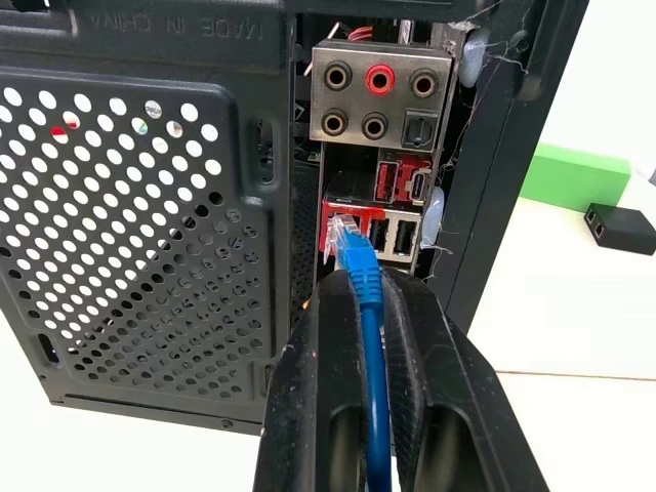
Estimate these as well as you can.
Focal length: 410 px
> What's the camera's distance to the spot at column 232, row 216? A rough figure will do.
134 mm
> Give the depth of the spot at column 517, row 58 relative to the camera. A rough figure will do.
97 mm
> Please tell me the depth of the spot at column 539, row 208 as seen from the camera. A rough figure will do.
421 mm
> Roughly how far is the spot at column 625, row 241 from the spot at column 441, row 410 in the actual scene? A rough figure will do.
400 mm
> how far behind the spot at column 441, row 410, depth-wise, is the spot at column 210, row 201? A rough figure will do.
73 mm
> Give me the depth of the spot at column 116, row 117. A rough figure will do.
118 mm
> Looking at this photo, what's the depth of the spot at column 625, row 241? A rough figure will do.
362 mm
